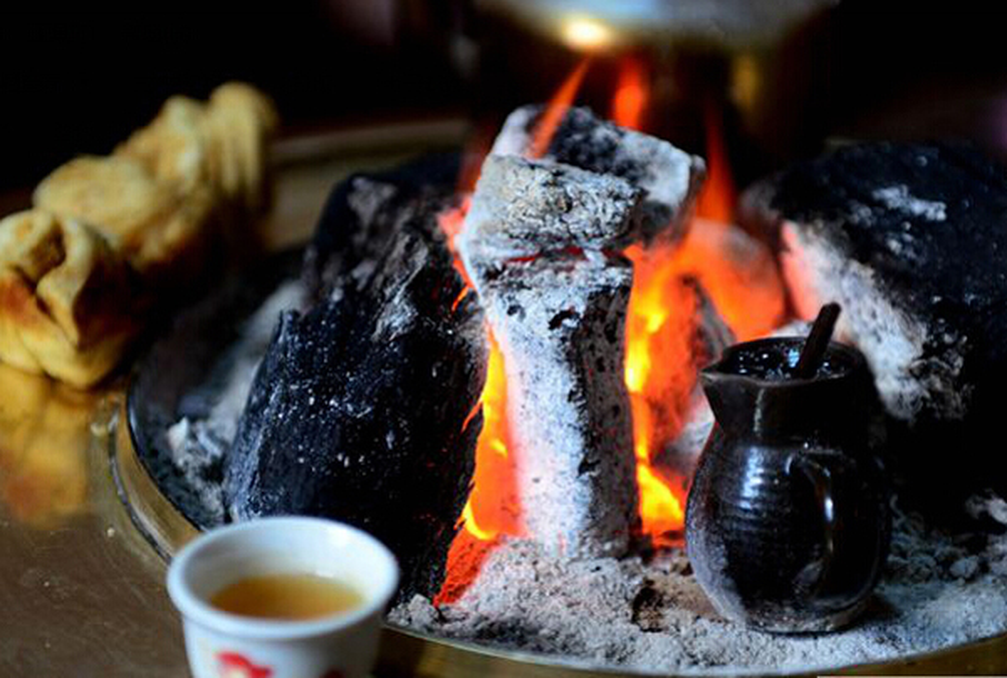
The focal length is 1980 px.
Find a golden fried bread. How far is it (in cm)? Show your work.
Pixel: (109, 197)
Endpoints: (41, 183), (172, 212)
Apparent span = √((172 - 41)² + (212 - 183)²) = 134 px
True span ≈ 5.9 cm
Depth = focal length · true span / apparent span = 1980 · 5.9 / 134 = 87.2 cm
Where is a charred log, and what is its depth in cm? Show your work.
Pixel: (370, 393)
Endpoints: (400, 185), (400, 594)
Apparent span = 594 - 185 = 409 px
True span ≈ 14.3 cm
Depth = focal length · true span / apparent span = 1980 · 14.3 / 409 = 69.2 cm
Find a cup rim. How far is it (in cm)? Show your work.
Pixel: (264, 625)
Endpoints: (168, 588), (396, 581)
Apparent span = √((396 - 168)² + (588 - 581)²) = 228 px
True span ≈ 6.4 cm
Depth = focal length · true span / apparent span = 1980 · 6.4 / 228 = 55.6 cm
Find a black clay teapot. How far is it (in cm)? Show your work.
Pixel: (787, 490)
Endpoints: (787, 339), (787, 631)
Apparent span = 631 - 339 = 292 px
True span ≈ 9.5 cm
Depth = focal length · true span / apparent span = 1980 · 9.5 / 292 = 64.4 cm
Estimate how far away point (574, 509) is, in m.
0.703
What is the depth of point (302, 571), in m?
0.593
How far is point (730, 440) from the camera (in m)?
0.658
